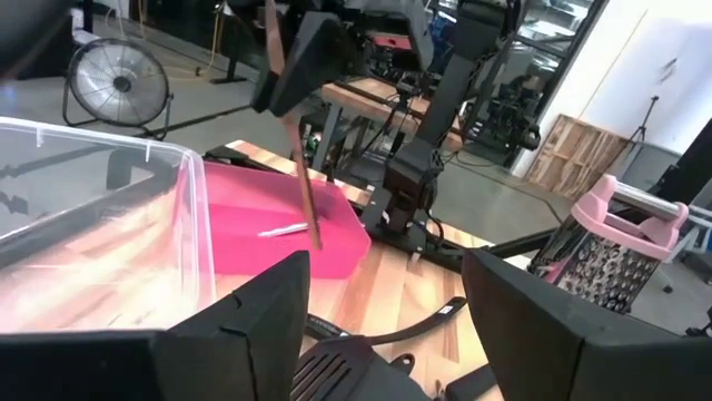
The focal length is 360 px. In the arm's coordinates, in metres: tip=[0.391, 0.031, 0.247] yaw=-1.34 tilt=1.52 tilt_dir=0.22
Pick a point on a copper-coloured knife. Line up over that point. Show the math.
Copper-coloured knife: at (275, 50)
Going straight down, the gripper lands: below the image
Gap right in the image: about -0.089 m
Gap up in the image: about 0.202 m
Image right, in the arm's axes = (cos(yaw), sin(yaw)) = (cos(-1.34), sin(-1.34)) = (0.229, -0.973)
Image up, in the arm's axes = (-sin(yaw), cos(yaw)) = (0.973, 0.229)
Move = gap right * image right + gap up * image up = -0.089 * (0.229, -0.973) + 0.202 * (0.973, 0.229) = (0.176, 0.133) m
Goal = tip + move = (0.391, 0.031) + (0.176, 0.133) = (0.567, 0.164) m
Distance to move = sqrt(0.176^2 + 0.133^2) = 0.221 m
Lined up before the move (within 0.02 m)? 0.221 >= 0.02, so no
